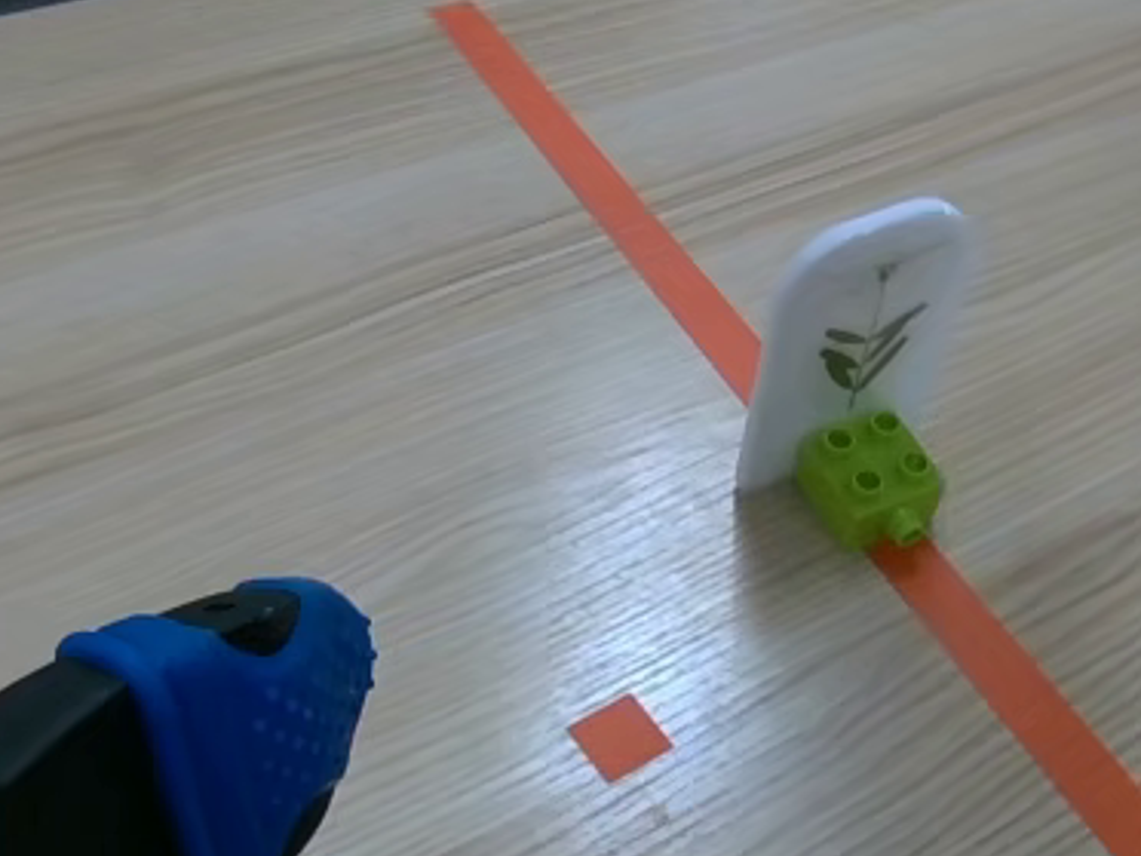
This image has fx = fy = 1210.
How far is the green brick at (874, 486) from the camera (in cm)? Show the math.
True span ≈ 4.0 cm
Edges: (832, 423), (911, 540)
Apparent span = √((911 - 832)² + (540 - 423)²) = 141 px
Distance from the camera = focal length × true span / apparent span = 1210 × 4.0 / 141 = 34.3 cm
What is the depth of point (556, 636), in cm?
32.7
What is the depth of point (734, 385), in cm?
38.1
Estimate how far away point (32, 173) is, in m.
0.41
